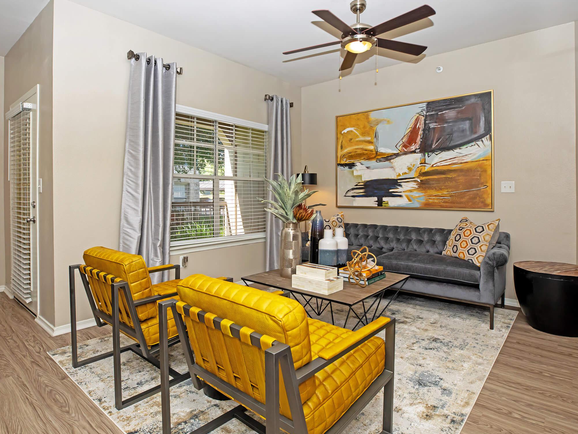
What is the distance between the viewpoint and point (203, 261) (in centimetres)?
427

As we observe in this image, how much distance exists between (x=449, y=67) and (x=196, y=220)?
11.5 ft

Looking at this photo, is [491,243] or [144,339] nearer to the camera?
[144,339]

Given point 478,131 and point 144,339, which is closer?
point 144,339

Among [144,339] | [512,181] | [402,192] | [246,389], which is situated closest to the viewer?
[246,389]

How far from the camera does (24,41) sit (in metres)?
3.65

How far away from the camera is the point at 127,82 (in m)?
3.47

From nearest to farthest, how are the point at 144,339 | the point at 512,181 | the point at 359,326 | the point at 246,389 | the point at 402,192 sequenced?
the point at 246,389 → the point at 144,339 → the point at 359,326 → the point at 512,181 → the point at 402,192

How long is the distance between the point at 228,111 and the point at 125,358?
120 inches

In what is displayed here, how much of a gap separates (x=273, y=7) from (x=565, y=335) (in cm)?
380

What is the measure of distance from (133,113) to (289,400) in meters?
3.18

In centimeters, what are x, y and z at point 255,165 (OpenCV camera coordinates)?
(-46, -72, 492)

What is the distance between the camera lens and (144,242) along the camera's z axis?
351cm

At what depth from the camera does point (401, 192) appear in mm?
4561

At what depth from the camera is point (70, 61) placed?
10.1 ft

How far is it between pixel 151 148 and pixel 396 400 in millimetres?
3093

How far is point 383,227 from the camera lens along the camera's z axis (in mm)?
4589

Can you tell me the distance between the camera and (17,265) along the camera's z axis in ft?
12.6

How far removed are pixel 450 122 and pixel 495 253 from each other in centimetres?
173

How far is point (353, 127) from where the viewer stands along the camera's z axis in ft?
16.4

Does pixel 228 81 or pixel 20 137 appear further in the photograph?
pixel 228 81

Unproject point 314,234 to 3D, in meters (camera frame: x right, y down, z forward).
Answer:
(0.21, 0.15, 3.00)

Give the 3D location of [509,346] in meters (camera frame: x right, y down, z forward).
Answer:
(1.74, 1.02, 2.75)
